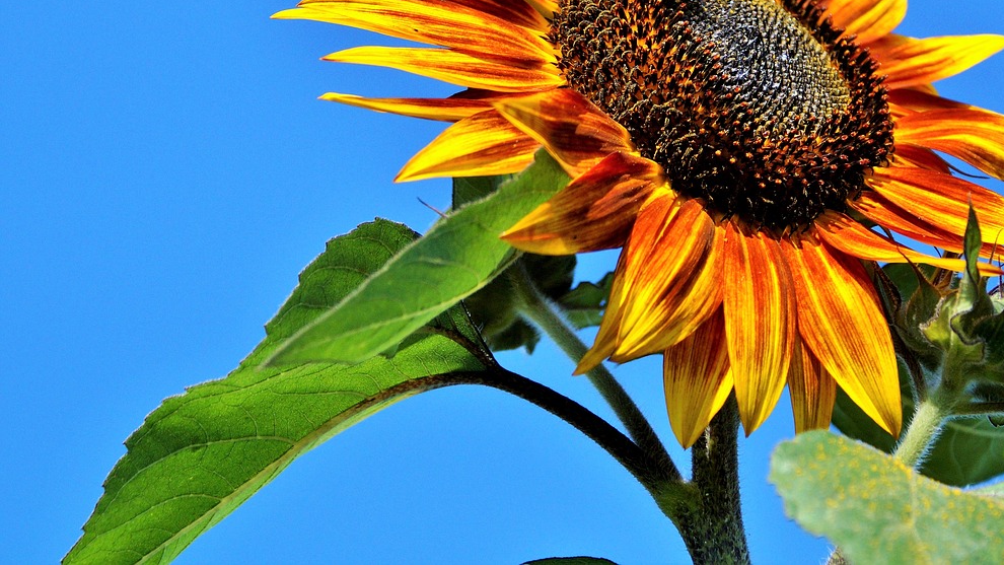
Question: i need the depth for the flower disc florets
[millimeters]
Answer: 393 mm

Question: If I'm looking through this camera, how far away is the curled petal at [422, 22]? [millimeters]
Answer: 362 mm

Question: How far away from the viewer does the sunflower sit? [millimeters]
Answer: 382 mm

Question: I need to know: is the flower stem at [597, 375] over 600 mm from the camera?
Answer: no

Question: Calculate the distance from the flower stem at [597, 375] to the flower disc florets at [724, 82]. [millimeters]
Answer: 68 mm

